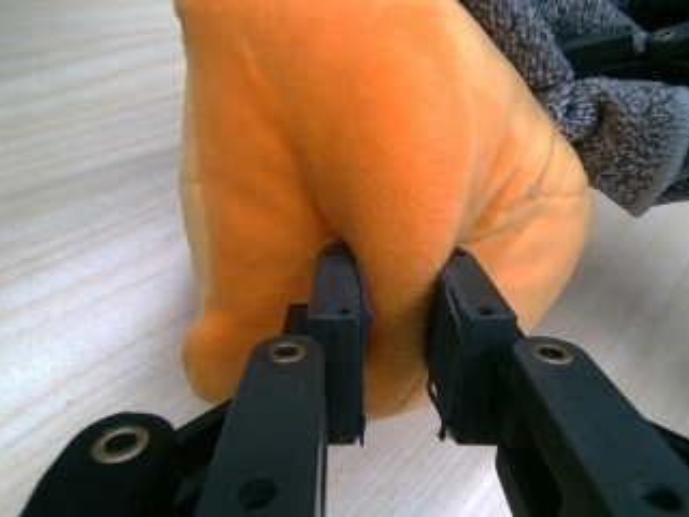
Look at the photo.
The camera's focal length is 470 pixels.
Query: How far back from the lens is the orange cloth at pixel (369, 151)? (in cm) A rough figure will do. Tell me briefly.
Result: From the viewpoint of this photo, the orange cloth at pixel (369, 151) is 8 cm away.
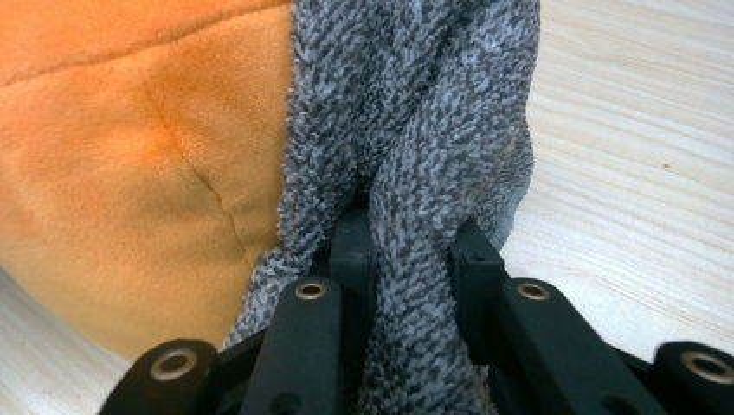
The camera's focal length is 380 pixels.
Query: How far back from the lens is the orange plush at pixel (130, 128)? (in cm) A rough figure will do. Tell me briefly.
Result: From the viewpoint of this photo, the orange plush at pixel (130, 128) is 9 cm away.
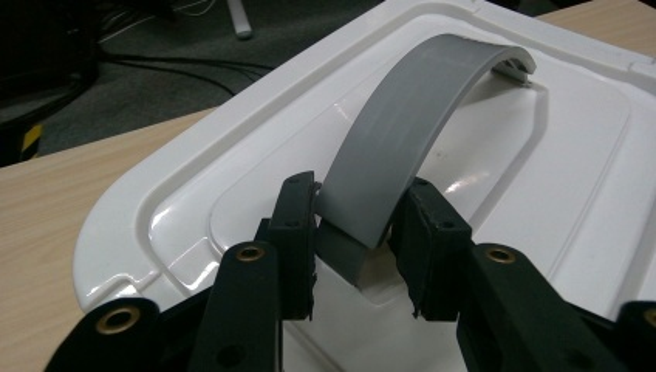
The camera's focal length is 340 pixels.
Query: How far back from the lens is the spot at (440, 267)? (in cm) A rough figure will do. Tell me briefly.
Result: From the viewpoint of this photo, the spot at (440, 267) is 8 cm away.
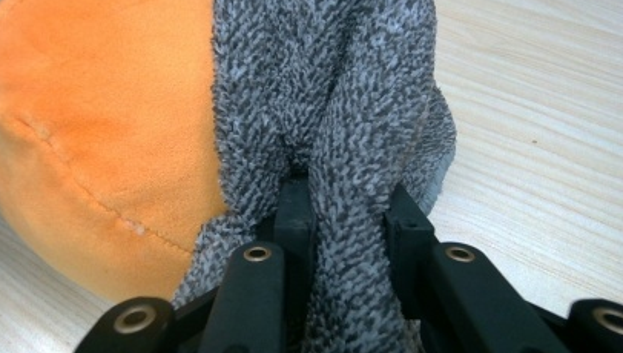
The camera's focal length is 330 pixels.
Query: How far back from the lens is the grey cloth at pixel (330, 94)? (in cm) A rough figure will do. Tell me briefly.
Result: From the viewpoint of this photo, the grey cloth at pixel (330, 94) is 8 cm away.
